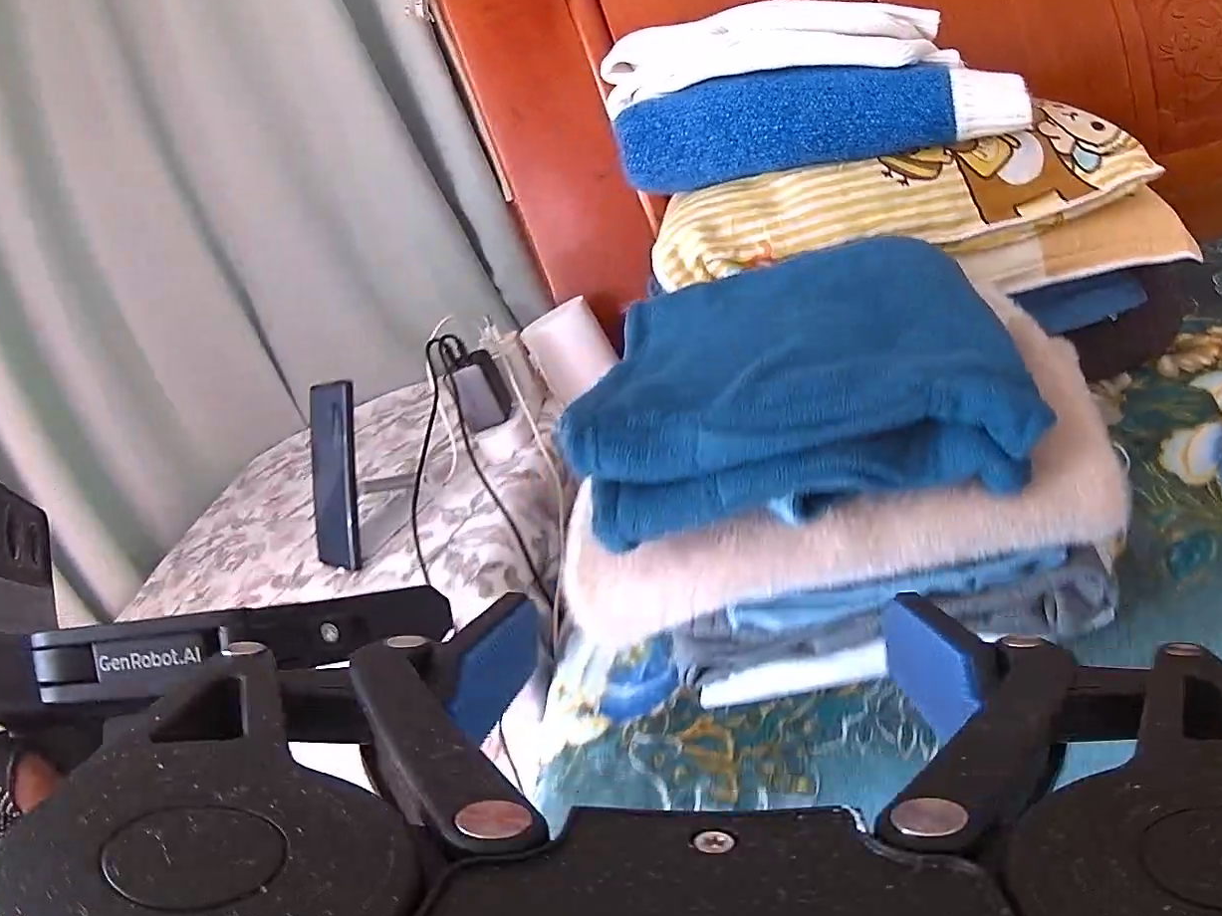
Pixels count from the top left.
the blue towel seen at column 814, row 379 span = 9 in
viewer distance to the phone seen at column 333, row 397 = 22 in
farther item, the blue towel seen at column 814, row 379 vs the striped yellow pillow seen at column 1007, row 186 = The striped yellow pillow
